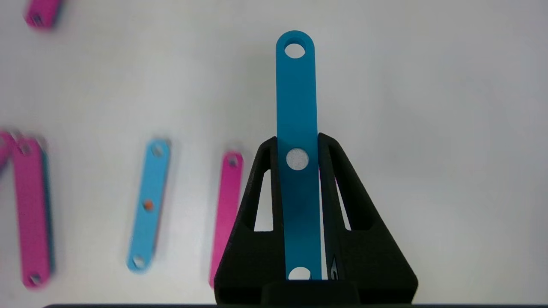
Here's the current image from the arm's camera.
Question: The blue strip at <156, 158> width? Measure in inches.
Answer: approximately 0.8 inches

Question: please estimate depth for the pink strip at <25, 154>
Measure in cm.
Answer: approximately 23.7 centimetres

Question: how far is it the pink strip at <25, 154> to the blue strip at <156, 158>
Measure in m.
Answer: approximately 0.107 metres

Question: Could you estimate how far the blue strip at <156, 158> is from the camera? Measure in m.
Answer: approximately 0.254 metres

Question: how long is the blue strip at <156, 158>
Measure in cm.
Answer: approximately 12.1 centimetres

